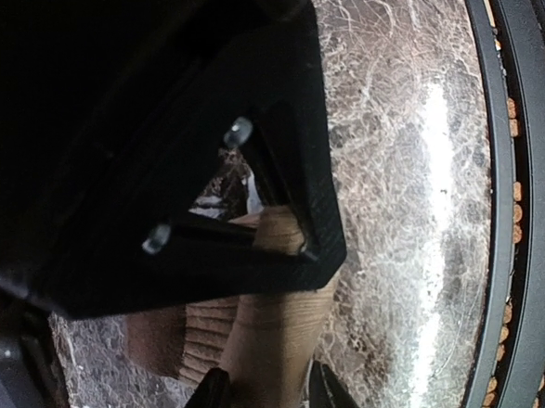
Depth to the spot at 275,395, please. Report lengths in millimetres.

The spot at 275,395 lies at roughly 81mm from the camera.

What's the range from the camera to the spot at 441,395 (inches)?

The spot at 441,395 is at a depth of 4.1in.

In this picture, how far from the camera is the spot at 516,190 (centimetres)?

From the lens, the spot at 516,190 is about 10.7cm away.

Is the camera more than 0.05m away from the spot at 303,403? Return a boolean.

True

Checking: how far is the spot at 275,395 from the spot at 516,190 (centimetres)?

The vector from the spot at 275,395 to the spot at 516,190 has a length of 12.1cm.

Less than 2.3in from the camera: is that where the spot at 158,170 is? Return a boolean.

True

